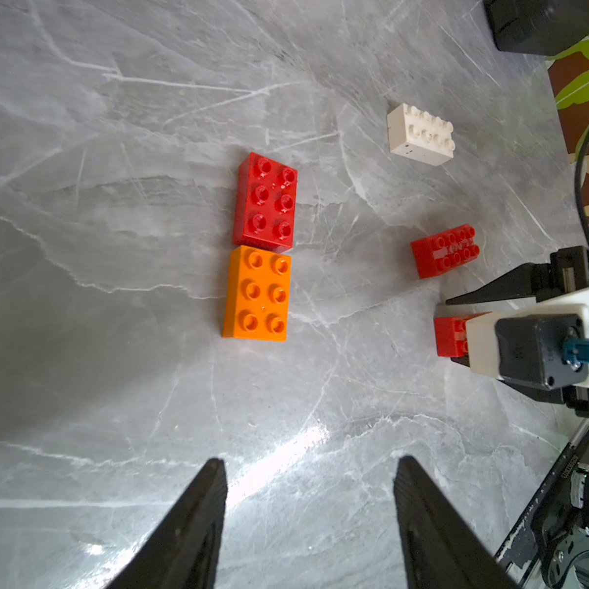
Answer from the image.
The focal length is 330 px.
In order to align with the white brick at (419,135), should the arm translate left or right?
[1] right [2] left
[1] right
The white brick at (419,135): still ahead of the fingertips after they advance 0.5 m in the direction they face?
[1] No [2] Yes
[1] No
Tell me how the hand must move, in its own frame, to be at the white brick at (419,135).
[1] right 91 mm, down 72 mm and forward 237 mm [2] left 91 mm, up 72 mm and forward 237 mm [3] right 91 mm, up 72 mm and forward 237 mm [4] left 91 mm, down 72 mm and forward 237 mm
[3] right 91 mm, up 72 mm and forward 237 mm
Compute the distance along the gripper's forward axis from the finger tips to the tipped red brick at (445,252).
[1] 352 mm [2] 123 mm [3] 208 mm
[3] 208 mm
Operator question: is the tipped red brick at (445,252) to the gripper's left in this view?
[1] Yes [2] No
[2] No
